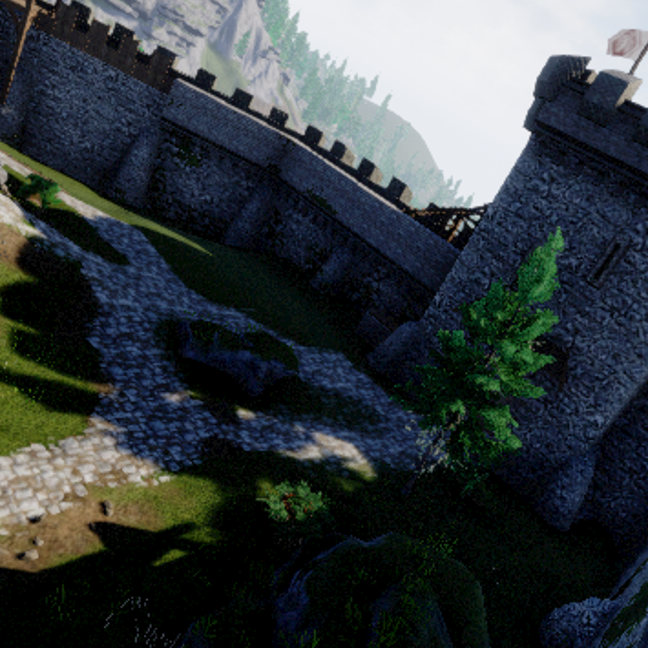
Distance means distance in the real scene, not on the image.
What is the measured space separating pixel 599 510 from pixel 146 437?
2108 cm

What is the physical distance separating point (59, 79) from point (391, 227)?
23.7 metres

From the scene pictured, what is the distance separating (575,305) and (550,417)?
16.6 feet

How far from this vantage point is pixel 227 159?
40551 millimetres

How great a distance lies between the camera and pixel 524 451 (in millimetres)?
26224

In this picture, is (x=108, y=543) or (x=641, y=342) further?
(x=641, y=342)

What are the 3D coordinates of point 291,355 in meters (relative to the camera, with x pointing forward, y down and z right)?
(23.99, 1.23, -1.27)

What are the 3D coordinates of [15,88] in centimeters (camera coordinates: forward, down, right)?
(3817, -1498, -1941)

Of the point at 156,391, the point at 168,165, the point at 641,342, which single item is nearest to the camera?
the point at 156,391

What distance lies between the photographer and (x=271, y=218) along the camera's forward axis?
41.3 metres

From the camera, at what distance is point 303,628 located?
11.9 m

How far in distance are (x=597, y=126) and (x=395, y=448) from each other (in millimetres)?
15858

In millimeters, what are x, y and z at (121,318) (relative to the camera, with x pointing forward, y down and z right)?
(22415, -238, -7512)

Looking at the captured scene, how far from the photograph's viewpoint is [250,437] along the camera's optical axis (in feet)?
66.2

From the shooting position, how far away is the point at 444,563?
15729 millimetres

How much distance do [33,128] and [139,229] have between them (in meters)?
14.8

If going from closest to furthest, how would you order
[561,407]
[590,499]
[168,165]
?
1. [561,407]
2. [590,499]
3. [168,165]

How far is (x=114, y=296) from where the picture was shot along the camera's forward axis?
23062 mm

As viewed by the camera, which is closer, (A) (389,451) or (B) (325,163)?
(A) (389,451)

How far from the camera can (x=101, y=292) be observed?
22739 mm

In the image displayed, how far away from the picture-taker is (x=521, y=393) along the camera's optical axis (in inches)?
719

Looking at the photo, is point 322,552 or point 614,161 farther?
point 614,161

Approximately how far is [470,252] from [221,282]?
12.7 meters
